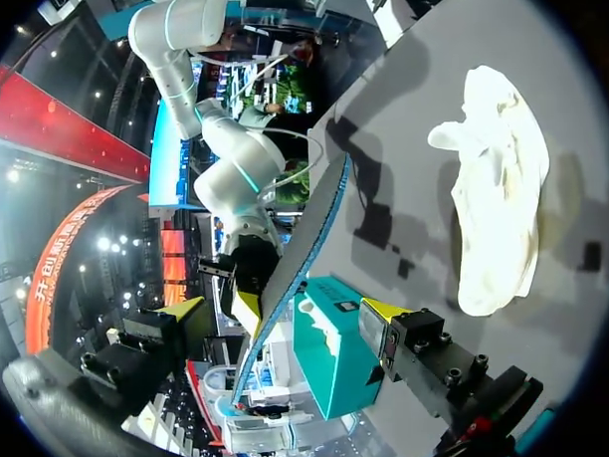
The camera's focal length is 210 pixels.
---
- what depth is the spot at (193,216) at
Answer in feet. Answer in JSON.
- {"answer_ft": 19}
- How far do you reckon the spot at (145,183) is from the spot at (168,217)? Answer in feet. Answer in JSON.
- {"answer_ft": 4}
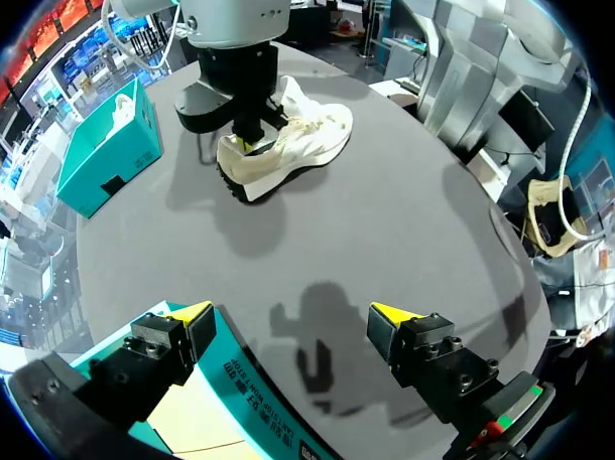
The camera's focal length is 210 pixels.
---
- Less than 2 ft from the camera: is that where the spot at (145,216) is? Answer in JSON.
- {"answer": true}
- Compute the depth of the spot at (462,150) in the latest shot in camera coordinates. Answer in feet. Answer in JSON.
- {"answer_ft": 2}
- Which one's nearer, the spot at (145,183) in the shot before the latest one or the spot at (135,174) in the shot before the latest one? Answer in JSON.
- {"answer": "spot at (135,174) in the shot before the latest one"}
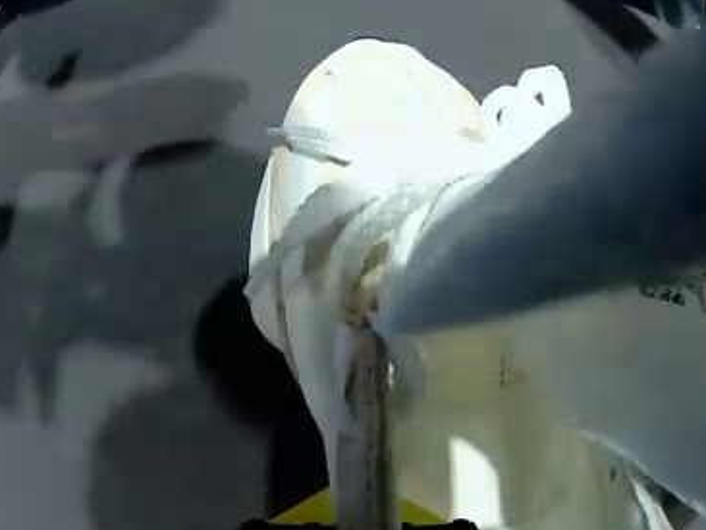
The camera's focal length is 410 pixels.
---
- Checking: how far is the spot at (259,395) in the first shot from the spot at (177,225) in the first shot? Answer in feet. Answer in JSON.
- {"answer_ft": 18}
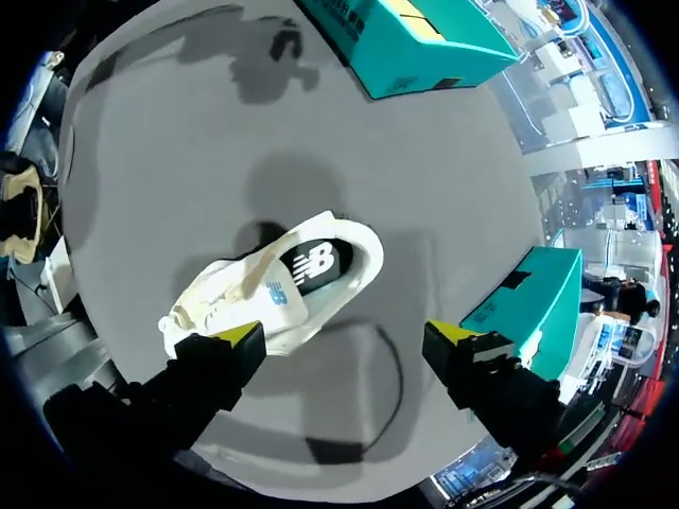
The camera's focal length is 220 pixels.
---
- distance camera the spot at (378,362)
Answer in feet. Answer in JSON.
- {"answer_ft": 1}
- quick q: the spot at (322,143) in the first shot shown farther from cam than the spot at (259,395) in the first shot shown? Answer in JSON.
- {"answer": false}
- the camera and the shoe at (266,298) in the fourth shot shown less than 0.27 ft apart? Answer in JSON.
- {"answer": false}
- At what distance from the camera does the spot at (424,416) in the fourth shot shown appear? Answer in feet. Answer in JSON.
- {"answer_ft": 1}
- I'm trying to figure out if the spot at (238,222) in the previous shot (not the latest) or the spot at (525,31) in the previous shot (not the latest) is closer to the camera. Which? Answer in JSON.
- {"answer": "spot at (238,222) in the previous shot (not the latest)"}
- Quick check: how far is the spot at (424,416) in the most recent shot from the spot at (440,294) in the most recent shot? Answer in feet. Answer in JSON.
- {"answer_ft": 1}
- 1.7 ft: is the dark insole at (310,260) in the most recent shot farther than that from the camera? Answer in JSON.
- {"answer": false}
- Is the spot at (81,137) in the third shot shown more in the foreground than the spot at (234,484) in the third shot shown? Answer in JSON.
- {"answer": false}
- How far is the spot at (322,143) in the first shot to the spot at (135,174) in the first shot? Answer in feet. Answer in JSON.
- {"answer_ft": 17}
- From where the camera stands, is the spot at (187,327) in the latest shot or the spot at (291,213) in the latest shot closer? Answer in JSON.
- {"answer": "spot at (187,327) in the latest shot"}
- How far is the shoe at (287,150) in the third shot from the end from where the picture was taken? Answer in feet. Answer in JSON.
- {"answer_ft": 1}
